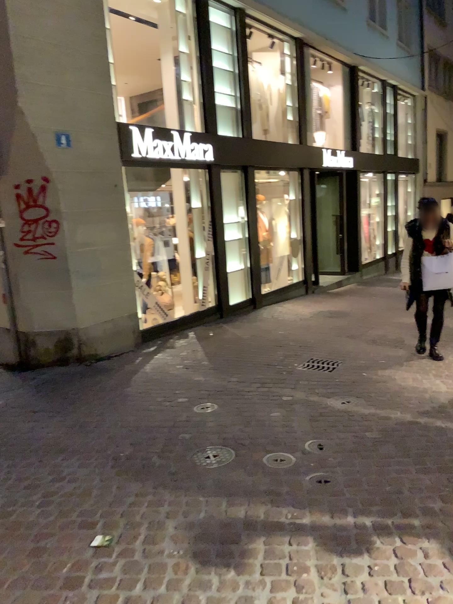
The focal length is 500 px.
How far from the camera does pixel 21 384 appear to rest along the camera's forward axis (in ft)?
16.2

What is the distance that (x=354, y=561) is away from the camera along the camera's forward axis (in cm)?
214

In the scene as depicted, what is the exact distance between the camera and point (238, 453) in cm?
328

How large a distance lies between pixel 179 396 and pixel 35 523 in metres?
2.01

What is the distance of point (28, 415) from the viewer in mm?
4121

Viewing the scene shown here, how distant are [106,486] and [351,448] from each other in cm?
154

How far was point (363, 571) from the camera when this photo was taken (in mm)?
2078

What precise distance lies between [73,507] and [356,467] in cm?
163

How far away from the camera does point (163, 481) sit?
2.95 metres

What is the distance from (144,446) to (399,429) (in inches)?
69.1

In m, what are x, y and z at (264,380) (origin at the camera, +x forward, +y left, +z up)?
(4.86, -0.37, -0.82)

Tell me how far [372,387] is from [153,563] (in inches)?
108

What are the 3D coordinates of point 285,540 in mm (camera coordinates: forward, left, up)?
(2324, -277, -1133)

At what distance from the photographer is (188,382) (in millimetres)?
4883

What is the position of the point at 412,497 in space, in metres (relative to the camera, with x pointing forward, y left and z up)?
(2.59, -0.97, -1.05)

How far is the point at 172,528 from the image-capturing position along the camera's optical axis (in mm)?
2467

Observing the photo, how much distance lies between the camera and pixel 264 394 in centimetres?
445
